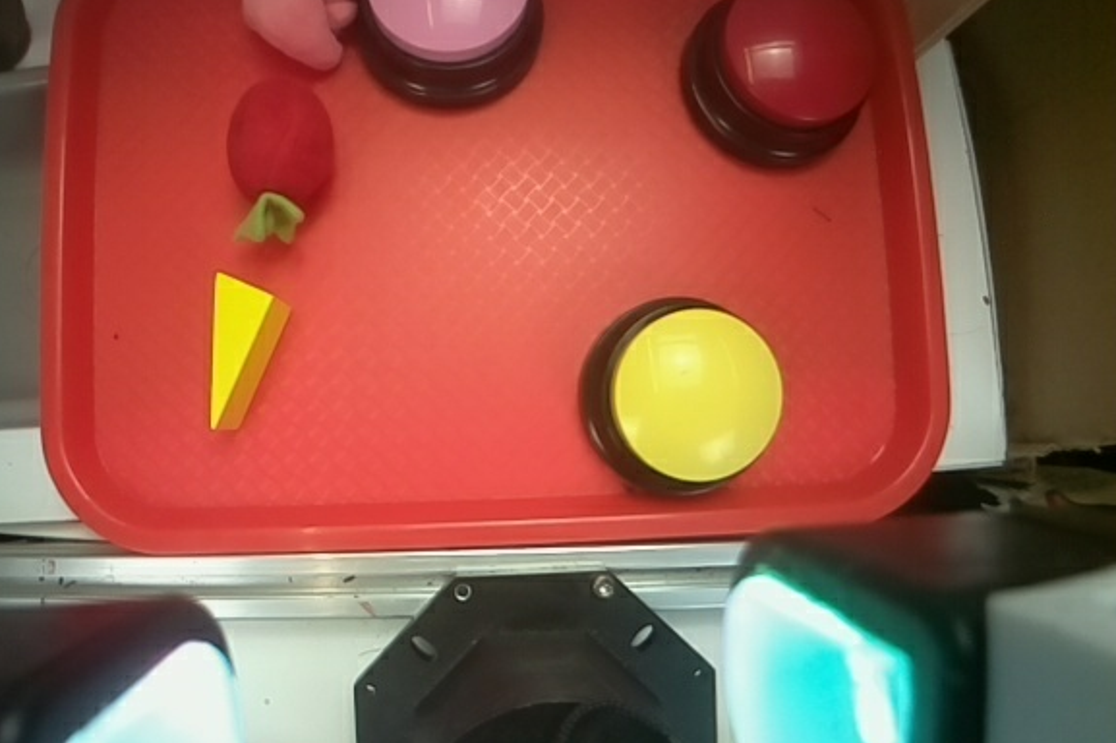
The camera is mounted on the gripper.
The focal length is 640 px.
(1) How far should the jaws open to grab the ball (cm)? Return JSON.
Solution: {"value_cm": 4.2}
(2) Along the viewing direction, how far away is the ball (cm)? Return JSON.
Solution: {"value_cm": 24.6}
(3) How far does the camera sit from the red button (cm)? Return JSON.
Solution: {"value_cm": 26.1}
